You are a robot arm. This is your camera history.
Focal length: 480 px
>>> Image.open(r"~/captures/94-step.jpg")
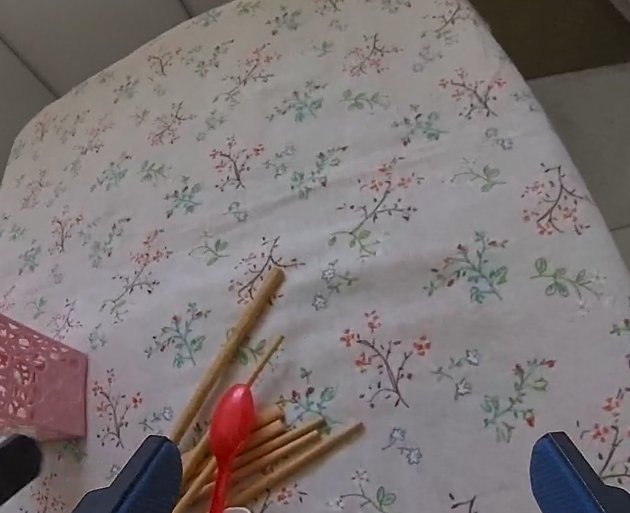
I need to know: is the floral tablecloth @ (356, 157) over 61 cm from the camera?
nope
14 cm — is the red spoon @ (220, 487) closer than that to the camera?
nope
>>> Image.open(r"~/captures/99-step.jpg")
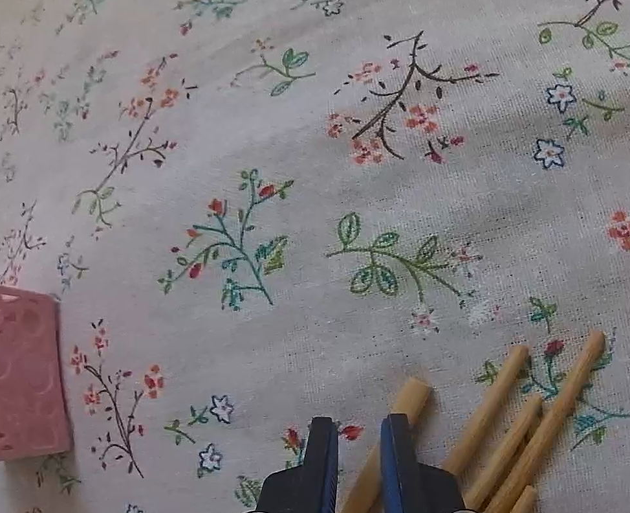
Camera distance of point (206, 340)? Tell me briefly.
About 15.2 cm.
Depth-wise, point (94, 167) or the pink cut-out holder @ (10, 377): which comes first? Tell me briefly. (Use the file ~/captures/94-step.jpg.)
Looks like the pink cut-out holder @ (10, 377).
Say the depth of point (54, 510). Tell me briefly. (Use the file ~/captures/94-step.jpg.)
Around 29.1 cm.
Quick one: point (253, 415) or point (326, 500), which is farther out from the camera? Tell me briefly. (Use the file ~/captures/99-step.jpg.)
Point (253, 415) is the more distant one.
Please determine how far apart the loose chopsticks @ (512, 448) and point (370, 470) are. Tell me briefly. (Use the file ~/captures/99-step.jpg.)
About 4.0 cm, straight-line.
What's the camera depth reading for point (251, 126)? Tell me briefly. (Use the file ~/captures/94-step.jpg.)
I'd say 39.6 cm.
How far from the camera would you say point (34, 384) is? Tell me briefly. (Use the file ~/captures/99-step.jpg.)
Looks like 16.2 cm.
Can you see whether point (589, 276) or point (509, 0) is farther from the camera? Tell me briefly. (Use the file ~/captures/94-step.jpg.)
My answer is point (509, 0).
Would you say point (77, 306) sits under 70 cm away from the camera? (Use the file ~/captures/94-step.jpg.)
yep
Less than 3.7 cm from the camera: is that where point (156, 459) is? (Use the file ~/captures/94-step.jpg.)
nope
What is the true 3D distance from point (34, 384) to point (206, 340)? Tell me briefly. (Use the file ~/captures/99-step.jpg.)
About 7.9 cm.
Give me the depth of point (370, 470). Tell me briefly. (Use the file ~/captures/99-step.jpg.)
Close to 12.4 cm.
